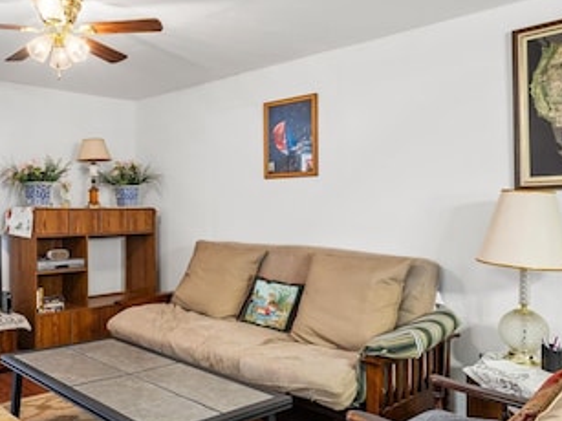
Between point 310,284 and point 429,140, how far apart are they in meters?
1.18

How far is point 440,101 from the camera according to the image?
3.57m

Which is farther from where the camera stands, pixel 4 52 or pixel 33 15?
pixel 4 52

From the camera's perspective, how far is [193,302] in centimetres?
419

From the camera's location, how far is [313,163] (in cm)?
411

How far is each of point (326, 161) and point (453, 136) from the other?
88 centimetres

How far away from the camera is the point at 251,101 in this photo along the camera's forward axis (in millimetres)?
4475

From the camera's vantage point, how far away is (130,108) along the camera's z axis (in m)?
5.44

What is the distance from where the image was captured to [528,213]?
9.50 feet

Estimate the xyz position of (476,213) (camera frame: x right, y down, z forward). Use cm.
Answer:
(109, 1, 346)

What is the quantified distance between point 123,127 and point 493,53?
3442 mm

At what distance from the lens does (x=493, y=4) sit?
331 centimetres

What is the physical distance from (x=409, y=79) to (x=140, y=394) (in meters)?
2.56

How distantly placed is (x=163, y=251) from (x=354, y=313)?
2.33m

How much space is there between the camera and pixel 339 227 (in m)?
4.02

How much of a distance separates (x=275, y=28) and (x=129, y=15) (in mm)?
939

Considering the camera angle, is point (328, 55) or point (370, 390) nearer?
point (370, 390)

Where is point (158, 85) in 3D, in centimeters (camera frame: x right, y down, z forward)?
(-113, -115, 477)

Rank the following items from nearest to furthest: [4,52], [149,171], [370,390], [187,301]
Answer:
[370,390] < [4,52] < [187,301] < [149,171]

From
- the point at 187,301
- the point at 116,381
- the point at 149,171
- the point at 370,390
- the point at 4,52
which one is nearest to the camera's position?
the point at 116,381

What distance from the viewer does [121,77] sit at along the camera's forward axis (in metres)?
4.42

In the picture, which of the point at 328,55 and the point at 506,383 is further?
the point at 328,55

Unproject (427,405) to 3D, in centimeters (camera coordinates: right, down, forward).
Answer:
(80, 112, 337)
